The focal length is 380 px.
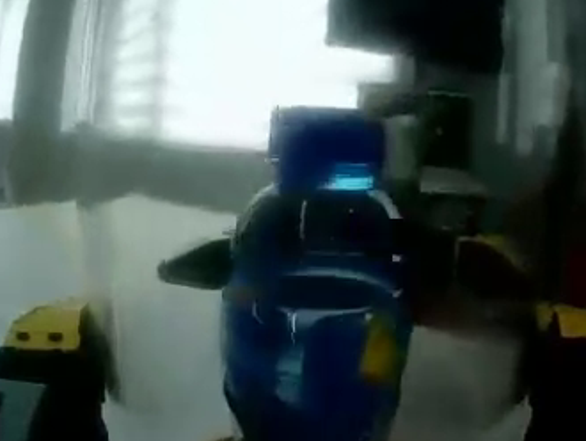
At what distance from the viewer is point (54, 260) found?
54.7 centimetres

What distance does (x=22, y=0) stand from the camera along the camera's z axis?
1.800 metres

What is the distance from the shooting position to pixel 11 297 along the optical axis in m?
0.387

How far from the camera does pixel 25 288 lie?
0.425 m
